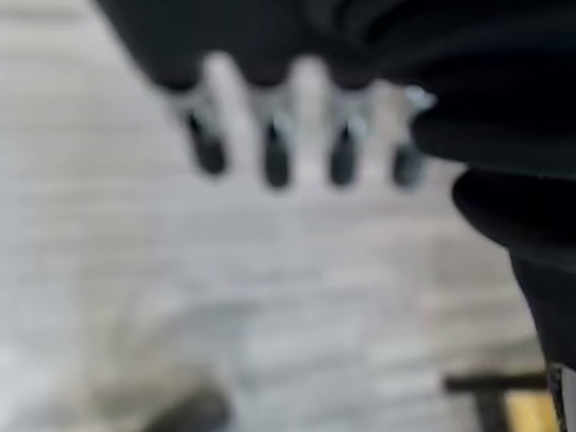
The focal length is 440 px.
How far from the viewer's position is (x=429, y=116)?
87 mm

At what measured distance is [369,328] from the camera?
0.607 m

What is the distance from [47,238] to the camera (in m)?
0.577

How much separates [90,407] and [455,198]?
53.6 centimetres

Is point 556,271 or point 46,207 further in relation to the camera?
point 46,207

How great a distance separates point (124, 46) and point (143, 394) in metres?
0.501

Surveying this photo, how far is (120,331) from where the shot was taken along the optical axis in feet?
1.801

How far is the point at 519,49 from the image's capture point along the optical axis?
67 millimetres

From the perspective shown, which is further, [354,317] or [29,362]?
[354,317]

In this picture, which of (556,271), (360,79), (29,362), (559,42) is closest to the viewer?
(559,42)

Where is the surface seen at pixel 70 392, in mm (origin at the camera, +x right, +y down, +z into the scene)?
(-245, 202, 516)

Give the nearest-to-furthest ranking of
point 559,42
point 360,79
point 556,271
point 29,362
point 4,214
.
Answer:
point 559,42 → point 556,271 → point 360,79 → point 29,362 → point 4,214

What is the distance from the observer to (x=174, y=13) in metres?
0.100

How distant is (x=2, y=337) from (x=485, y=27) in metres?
0.602

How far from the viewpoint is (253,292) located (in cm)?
59.6

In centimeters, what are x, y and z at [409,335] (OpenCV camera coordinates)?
(17.5, 17.1, 61.3)

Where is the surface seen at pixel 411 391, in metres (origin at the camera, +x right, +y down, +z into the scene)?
(0.170, 0.242, 0.585)

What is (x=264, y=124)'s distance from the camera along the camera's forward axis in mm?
154

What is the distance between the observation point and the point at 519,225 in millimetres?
83

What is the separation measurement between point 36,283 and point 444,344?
536mm

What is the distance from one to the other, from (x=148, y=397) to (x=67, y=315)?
0.135 m

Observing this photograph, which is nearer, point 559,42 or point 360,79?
point 559,42

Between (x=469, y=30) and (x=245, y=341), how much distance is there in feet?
1.781
